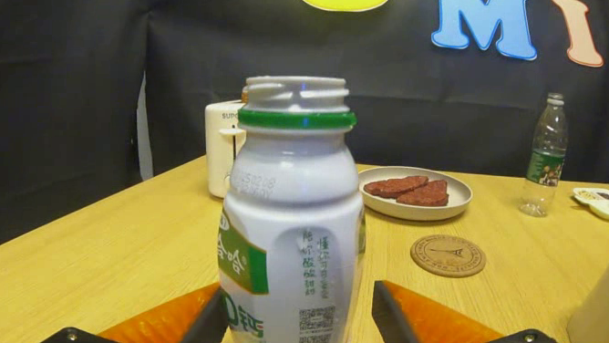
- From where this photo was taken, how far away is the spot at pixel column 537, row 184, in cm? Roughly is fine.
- 36 centimetres
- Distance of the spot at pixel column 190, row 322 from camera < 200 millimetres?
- yes
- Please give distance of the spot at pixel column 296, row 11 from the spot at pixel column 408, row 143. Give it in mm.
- 492 millimetres
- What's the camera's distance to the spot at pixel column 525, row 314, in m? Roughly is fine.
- 0.18 metres
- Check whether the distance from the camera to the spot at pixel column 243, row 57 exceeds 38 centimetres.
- yes
